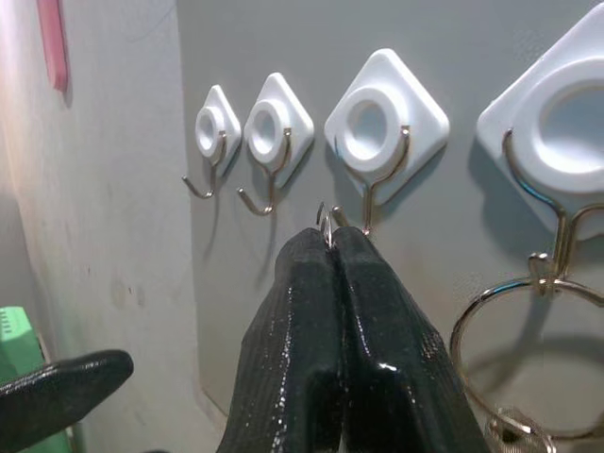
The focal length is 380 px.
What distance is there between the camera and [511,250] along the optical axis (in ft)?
0.344

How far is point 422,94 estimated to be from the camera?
117mm

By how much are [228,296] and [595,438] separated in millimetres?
185

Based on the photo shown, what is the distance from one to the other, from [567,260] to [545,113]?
0.120ft

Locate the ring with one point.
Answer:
(327, 227)

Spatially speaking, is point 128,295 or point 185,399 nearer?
point 185,399

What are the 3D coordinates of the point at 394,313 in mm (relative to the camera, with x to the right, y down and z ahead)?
(16, 15, 64)

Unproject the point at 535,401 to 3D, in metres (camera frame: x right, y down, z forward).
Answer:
(0.066, 0.051, 0.107)

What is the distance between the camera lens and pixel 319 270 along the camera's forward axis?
71 mm

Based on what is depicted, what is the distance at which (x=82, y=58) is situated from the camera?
43.7 centimetres

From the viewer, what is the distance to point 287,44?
0.164 meters

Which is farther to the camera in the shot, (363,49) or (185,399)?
(185,399)

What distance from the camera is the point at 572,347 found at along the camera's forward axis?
98 millimetres

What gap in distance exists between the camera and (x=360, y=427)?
6.1 centimetres

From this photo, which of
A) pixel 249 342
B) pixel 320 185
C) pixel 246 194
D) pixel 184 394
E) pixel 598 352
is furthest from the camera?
pixel 184 394

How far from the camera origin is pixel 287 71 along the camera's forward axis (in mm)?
166

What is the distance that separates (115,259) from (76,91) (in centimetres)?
22.2

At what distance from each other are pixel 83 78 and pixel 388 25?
1.453ft
